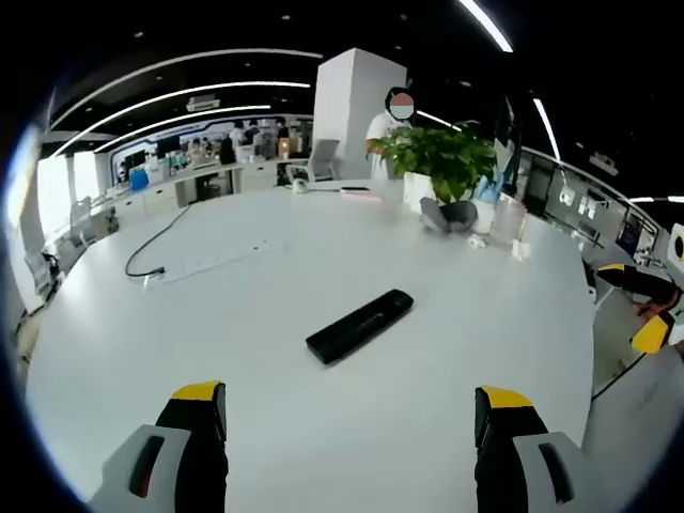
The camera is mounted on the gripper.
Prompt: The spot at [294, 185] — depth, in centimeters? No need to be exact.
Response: 80 centimeters

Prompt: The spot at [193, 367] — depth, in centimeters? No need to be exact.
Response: 19 centimeters

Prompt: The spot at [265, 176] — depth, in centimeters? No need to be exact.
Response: 233 centimeters

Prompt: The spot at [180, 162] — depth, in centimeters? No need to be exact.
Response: 334 centimeters

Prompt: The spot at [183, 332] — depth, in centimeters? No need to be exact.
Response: 22 centimeters

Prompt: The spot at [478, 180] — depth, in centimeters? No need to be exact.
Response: 52 centimeters

